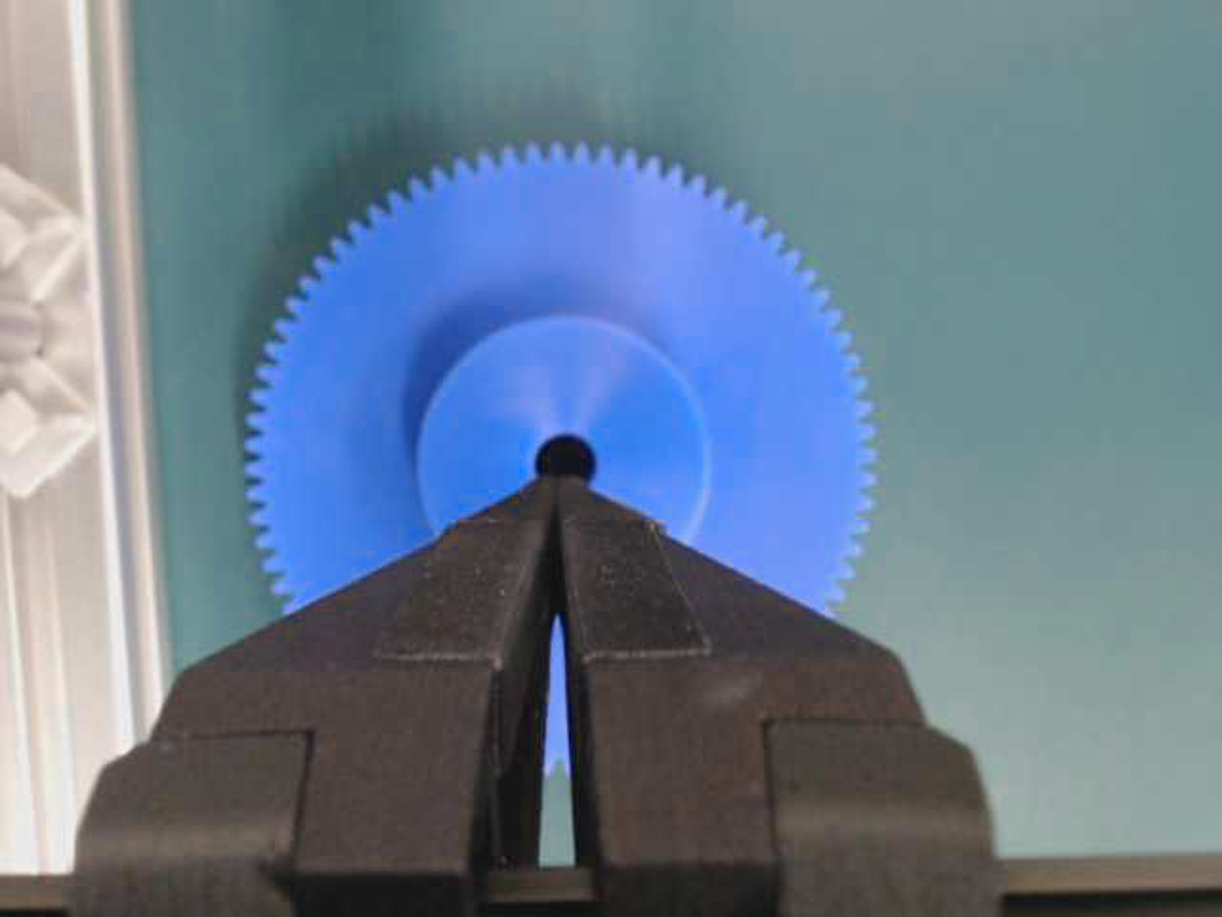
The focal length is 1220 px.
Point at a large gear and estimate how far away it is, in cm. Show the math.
Location: (766, 362)
Endpoints: (258, 376), (862, 378)
Apparent span = sqrt((862 - 258)**2 + (378 - 376)**2) = 604 px
Real span ~ 12.3 cm
Distance = focal length * real span / apparent span = 1220 * 12.3 / 604 = 24.8 cm
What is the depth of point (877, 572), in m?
0.26
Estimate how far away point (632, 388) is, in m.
0.24
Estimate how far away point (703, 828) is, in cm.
8.4
